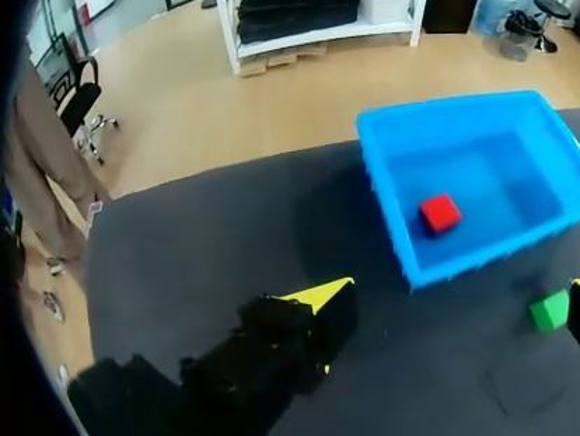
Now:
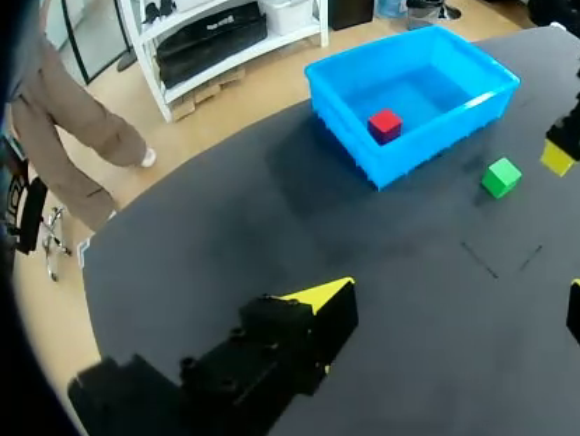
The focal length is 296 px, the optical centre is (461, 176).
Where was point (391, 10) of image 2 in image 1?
[488, 27]
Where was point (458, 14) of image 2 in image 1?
[554, 49]
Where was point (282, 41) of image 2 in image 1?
[371, 29]
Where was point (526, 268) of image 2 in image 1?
[539, 412]
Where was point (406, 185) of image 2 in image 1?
[447, 289]
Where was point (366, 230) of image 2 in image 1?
[383, 334]
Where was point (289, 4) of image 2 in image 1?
out of view
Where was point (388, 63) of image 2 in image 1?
[465, 125]
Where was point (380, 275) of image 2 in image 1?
[384, 386]
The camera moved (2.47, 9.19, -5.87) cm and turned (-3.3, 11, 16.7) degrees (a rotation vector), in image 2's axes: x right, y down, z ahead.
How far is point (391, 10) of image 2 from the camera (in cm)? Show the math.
Same point in image 1: (488, 27)
Lens distortion: too large to triangulate
Estimated depth ≈ 189.2 cm
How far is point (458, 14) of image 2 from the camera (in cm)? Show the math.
Same point in image 1: (554, 49)
Lens distortion: too large to triangulate
Estimated depth ≈ 217.3 cm
